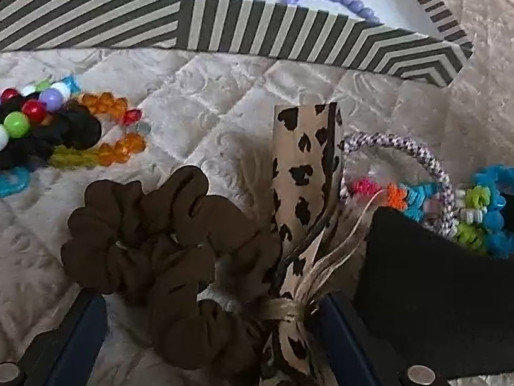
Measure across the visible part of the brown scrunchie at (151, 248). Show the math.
Physical size ≈ 4.2 cm
Edge pixels: (147, 307), (233, 204)
Size in pixels = √((233 − 147)² + (307 − 204)²) = 134 px
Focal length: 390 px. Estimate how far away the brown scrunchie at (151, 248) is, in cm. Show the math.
Depth = focal length × physical size / size in pixels = 390 × 4.2 / 134 = 12.2 cm
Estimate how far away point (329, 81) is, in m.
0.199
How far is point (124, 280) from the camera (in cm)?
11.8
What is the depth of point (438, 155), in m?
0.186
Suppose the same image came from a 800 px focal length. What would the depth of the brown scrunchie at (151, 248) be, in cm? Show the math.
Depth = focal length × physical size / size in pixels = 800 × 4.2 / 134 = 25.1 cm
